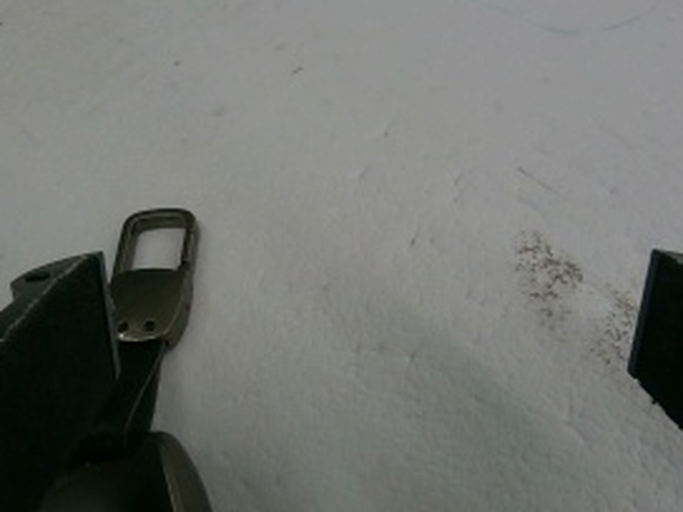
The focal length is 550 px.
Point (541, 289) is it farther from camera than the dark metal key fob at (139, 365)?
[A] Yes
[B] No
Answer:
A
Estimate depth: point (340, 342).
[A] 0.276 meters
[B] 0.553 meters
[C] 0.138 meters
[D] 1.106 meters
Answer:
C
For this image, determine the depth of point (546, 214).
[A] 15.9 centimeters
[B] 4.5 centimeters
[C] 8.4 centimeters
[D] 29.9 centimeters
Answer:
A
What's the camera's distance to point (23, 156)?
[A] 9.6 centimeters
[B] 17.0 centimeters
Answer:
B
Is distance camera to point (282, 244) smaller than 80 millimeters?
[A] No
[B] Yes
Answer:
A
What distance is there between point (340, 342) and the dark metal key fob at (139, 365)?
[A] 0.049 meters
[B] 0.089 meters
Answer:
A
